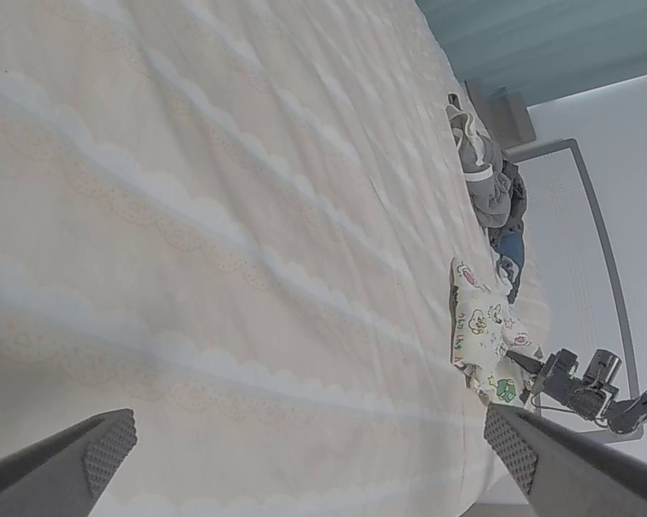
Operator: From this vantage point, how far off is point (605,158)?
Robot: About 162.6 centimeters.
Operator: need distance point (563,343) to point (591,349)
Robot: About 12.9 centimeters.
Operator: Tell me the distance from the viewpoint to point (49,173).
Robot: About 13.7 centimeters.
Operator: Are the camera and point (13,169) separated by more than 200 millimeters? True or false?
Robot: False.
